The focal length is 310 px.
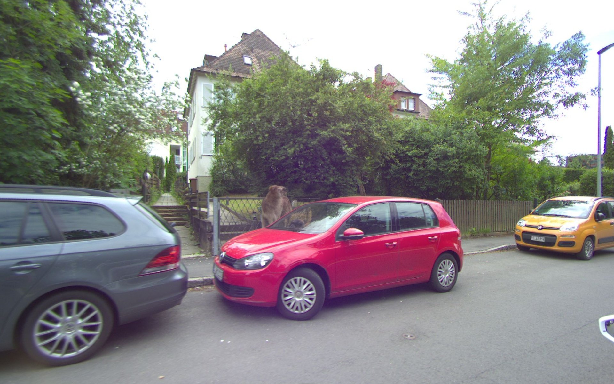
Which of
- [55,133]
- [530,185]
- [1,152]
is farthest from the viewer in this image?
[530,185]

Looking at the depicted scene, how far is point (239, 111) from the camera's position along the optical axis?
803 centimetres

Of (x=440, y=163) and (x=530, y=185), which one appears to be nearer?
(x=440, y=163)

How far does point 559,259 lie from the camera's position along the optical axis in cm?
736

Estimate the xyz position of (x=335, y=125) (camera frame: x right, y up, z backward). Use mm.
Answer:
(682, 1684, -8063)

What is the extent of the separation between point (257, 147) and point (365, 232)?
535 cm

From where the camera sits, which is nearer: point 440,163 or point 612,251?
point 612,251

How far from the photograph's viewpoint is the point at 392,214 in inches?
184

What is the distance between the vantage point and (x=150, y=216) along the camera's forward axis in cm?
331

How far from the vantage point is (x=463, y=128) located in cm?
1136

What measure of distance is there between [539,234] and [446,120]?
20.0 feet

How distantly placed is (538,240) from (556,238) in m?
0.60

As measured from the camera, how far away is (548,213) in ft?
26.2

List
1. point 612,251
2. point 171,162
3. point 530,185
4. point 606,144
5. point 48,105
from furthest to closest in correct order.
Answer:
1. point 171,162
2. point 606,144
3. point 530,185
4. point 612,251
5. point 48,105

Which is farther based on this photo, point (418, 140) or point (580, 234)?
point (418, 140)

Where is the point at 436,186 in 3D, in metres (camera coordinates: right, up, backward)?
(5.49, 0.32, -13.65)

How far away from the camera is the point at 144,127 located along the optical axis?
21.2ft

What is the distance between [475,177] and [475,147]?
117 centimetres

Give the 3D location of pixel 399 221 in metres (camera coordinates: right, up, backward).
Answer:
(1.35, -0.40, -4.70)

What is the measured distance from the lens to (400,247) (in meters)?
4.57

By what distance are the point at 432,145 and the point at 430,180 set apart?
127 cm

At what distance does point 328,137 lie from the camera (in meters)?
8.58

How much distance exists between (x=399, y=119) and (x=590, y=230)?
556 centimetres
